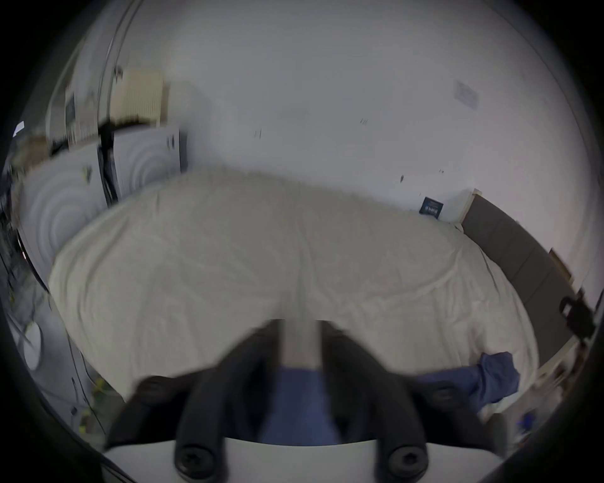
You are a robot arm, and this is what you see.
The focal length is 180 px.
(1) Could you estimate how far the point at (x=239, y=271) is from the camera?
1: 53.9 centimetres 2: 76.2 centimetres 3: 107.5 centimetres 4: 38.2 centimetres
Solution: 4
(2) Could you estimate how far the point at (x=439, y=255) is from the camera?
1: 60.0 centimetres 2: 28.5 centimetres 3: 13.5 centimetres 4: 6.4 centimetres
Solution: 1
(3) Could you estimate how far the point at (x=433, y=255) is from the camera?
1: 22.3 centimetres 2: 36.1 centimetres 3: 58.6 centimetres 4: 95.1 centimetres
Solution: 3
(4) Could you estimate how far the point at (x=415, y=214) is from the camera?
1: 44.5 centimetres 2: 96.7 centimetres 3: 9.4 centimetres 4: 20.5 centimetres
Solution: 2
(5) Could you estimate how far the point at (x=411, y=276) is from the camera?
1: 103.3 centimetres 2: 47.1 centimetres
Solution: 2
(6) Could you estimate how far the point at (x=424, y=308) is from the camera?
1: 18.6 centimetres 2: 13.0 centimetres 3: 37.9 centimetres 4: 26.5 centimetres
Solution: 3
